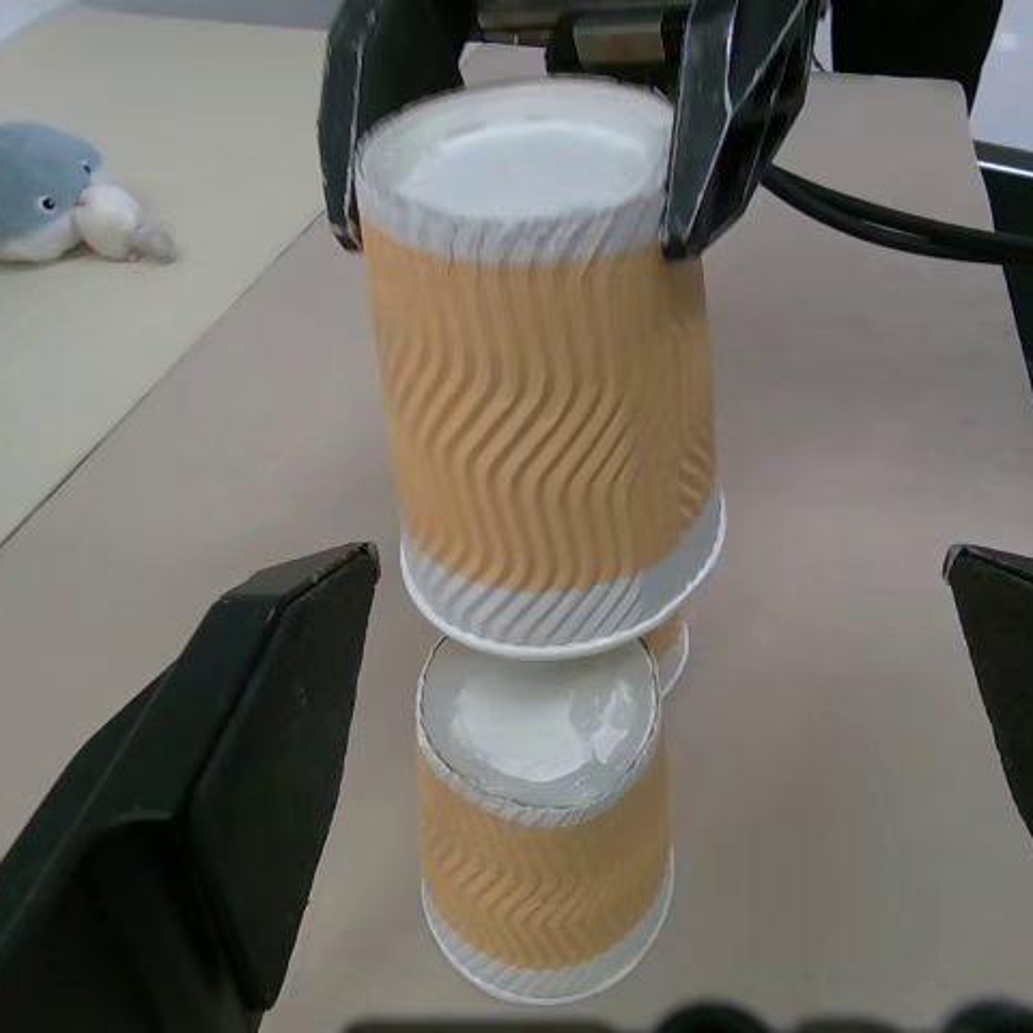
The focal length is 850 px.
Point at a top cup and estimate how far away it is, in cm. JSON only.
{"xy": [549, 377], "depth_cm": 11.9}
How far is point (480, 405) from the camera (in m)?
0.122
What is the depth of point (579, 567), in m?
0.141
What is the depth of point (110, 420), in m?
0.371
